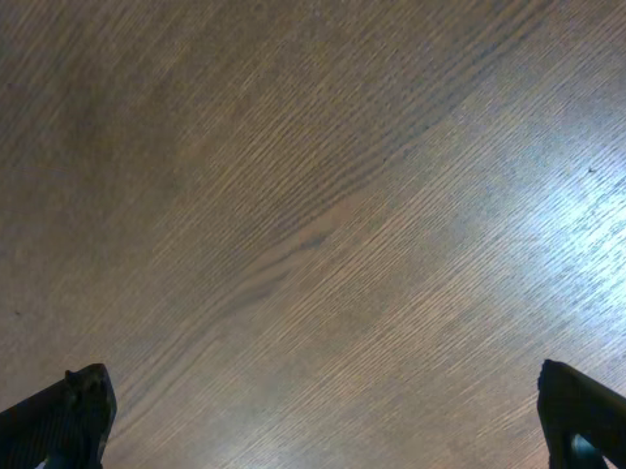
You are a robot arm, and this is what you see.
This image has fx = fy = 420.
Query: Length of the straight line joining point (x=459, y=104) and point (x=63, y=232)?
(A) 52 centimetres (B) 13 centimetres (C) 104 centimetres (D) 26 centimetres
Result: D
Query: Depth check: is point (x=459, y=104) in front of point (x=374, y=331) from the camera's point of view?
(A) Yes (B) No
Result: A
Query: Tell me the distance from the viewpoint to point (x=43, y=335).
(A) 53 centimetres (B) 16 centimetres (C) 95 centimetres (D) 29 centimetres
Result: D
